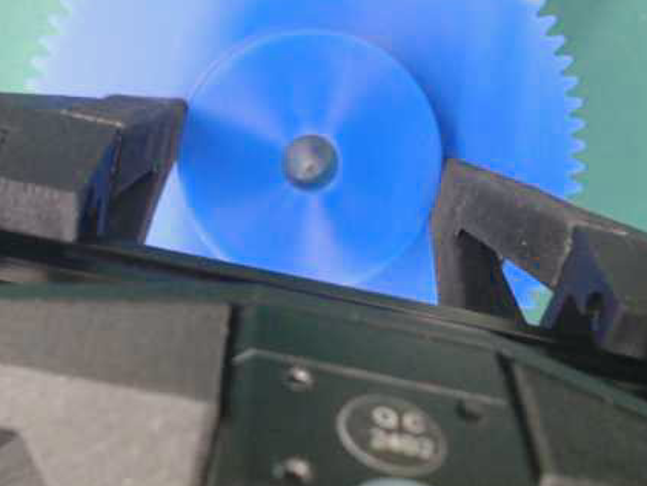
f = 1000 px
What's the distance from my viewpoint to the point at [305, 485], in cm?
8.0 cm
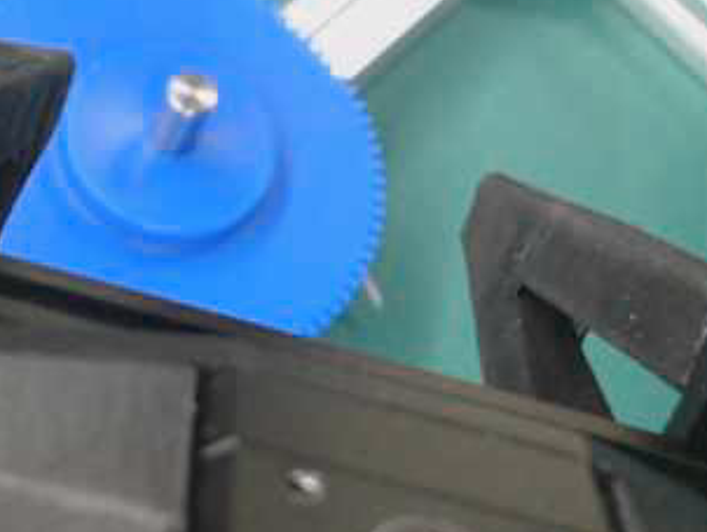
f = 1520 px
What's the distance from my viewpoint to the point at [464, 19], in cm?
45.3 cm
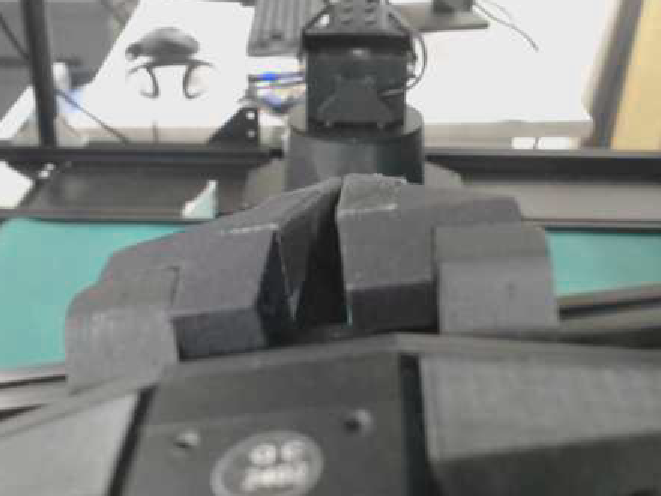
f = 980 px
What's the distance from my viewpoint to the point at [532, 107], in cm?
116.3 cm
